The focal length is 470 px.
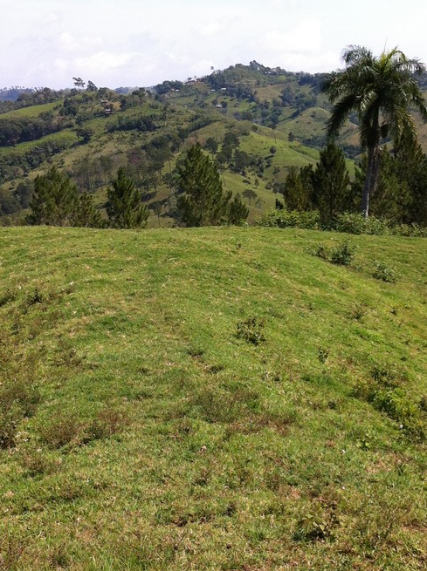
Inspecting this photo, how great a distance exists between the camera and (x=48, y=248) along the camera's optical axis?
29.5 metres

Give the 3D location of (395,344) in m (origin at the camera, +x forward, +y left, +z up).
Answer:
(19.89, -7.95, -2.60)

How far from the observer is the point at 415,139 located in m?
40.1

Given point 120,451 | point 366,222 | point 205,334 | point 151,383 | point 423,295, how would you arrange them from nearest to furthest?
point 120,451
point 151,383
point 205,334
point 423,295
point 366,222

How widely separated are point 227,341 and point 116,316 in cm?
467

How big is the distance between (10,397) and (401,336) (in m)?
16.4

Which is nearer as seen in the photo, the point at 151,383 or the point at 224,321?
the point at 151,383

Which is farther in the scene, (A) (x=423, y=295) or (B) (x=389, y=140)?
(B) (x=389, y=140)

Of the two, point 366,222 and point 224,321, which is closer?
point 224,321

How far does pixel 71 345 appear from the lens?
1683 cm

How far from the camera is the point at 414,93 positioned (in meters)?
37.3

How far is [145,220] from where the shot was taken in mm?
76915

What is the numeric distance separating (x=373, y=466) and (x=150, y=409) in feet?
19.8

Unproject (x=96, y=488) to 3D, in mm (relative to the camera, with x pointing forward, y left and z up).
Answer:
(9624, 2451, -4268)

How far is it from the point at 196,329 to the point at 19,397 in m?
6.37

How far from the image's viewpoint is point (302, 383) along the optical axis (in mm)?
14837

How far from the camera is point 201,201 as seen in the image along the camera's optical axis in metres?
73.1

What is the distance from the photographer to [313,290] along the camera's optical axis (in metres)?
24.2

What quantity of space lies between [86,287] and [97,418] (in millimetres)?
10382

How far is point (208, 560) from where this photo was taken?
7.32 meters

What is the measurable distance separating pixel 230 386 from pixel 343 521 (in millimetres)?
6123

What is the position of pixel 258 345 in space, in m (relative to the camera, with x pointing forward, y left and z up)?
(17.05, -1.64, -2.23)

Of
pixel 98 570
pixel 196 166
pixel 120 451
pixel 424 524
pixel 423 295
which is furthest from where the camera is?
pixel 196 166
